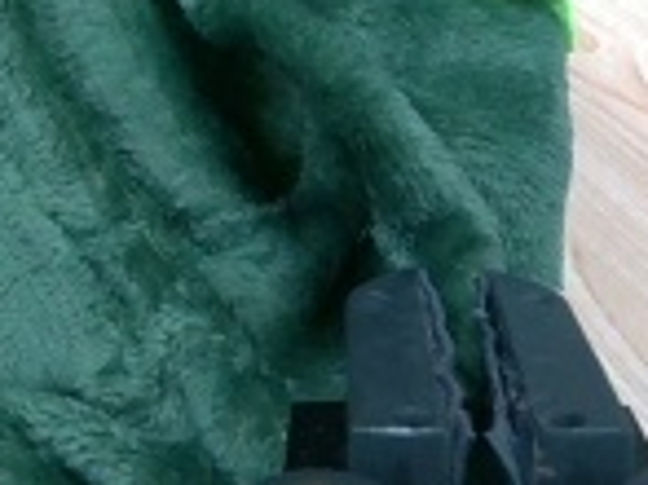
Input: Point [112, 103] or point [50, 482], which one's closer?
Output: Point [50, 482]
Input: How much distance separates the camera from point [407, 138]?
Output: 10.0 cm
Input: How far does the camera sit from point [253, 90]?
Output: 13.3 cm
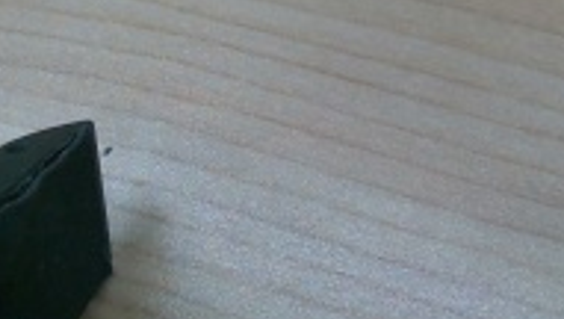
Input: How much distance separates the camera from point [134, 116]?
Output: 11.0 cm
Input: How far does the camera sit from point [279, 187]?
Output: 10.3 cm
